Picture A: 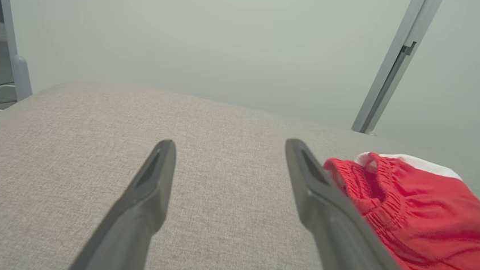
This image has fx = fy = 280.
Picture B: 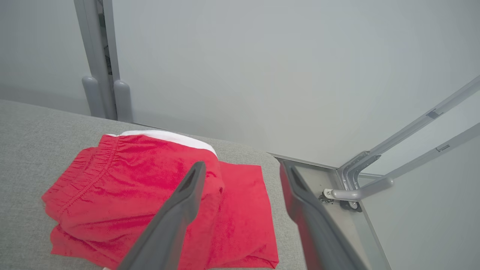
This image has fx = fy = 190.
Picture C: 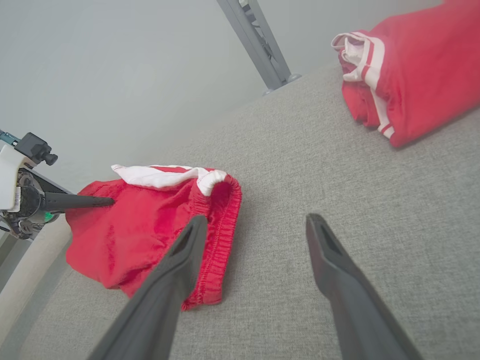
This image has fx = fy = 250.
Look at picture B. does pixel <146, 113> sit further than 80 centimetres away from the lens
No.
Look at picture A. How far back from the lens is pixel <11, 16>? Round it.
62 centimetres from the camera.
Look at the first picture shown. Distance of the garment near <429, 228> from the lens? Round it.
I'd say 22 centimetres.
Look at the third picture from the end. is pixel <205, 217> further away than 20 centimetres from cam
Yes.
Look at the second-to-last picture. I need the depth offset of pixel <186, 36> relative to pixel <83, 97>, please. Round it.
-9 centimetres, approximately.
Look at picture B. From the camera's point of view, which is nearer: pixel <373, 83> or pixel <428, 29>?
Going with pixel <428, 29>.
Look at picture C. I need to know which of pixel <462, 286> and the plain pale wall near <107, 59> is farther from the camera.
Probably the plain pale wall near <107, 59>.
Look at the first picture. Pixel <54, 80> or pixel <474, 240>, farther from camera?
Pixel <54, 80>, it's more distant.
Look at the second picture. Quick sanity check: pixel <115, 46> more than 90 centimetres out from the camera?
No.
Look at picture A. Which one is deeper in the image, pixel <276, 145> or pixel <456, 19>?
That would be pixel <456, 19>.
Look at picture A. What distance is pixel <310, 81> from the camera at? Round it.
69 centimetres, roughly.
